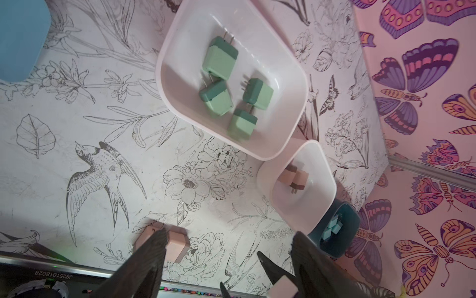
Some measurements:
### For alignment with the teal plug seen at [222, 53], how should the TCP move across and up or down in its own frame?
You'd move 12 mm to the left and 91 mm up.

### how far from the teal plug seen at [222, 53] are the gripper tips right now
Estimated at 238 mm.

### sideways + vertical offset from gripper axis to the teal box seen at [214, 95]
The alignment correction needed for the teal box seen at [214, 95] in the tool frame is 25 mm to the left and 36 mm up.

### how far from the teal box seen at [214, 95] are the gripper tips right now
Estimated at 209 mm.

